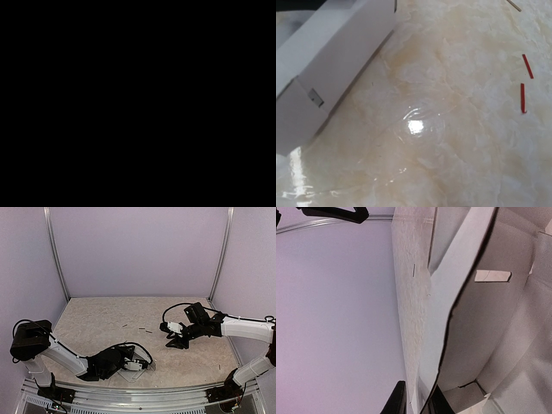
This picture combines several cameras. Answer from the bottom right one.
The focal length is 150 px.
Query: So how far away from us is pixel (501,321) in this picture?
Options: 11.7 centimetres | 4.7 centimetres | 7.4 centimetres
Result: 11.7 centimetres
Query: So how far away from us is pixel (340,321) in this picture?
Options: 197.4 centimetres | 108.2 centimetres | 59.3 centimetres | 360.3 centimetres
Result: 59.3 centimetres
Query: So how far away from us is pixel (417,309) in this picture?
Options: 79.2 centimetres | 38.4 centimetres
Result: 38.4 centimetres
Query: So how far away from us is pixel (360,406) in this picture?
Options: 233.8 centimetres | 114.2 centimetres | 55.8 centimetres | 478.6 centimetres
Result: 55.8 centimetres
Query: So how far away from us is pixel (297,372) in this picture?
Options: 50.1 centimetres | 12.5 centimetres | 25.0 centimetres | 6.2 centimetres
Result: 50.1 centimetres
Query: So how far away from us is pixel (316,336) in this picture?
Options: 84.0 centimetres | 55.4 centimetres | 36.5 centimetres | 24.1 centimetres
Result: 55.4 centimetres
